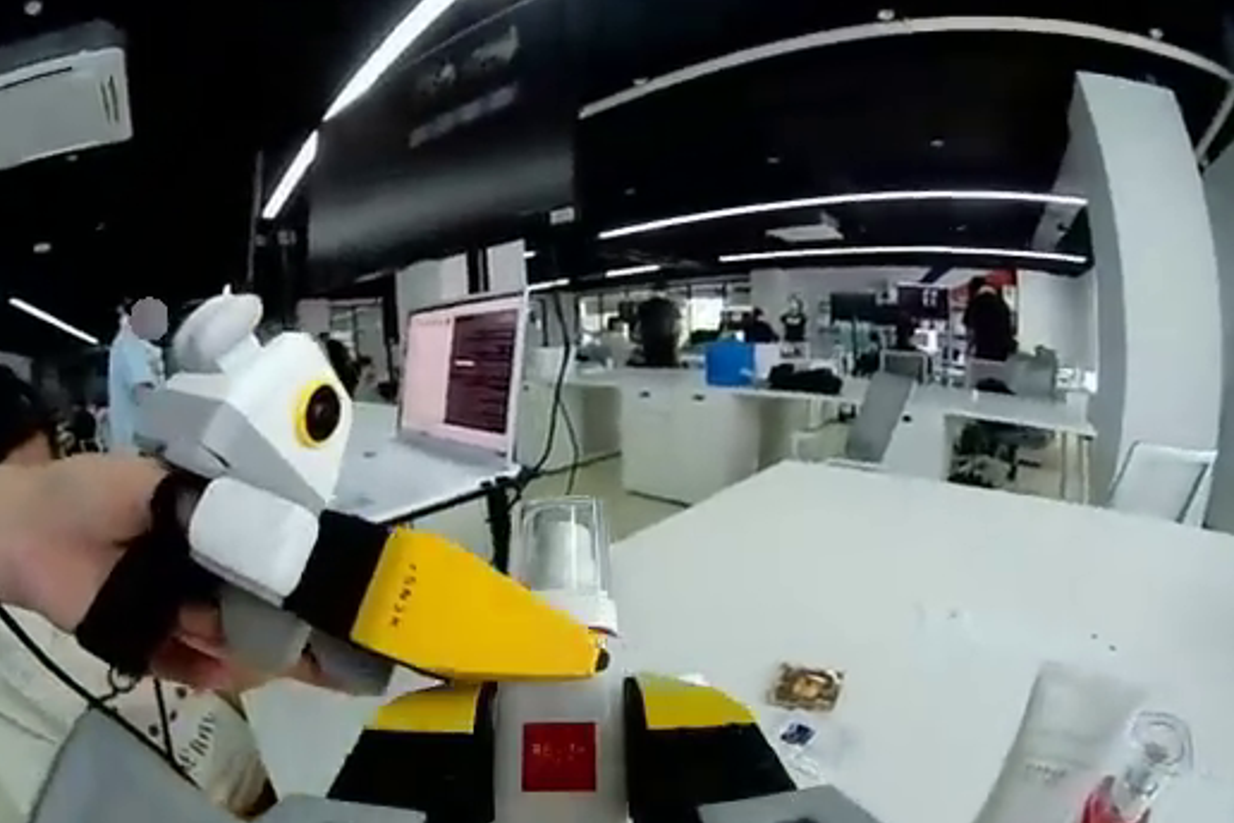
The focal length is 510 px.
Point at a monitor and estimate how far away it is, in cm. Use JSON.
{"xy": [460, 391], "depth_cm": 75.0}
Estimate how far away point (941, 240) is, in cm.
423.6
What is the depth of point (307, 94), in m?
2.086
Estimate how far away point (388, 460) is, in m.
0.772
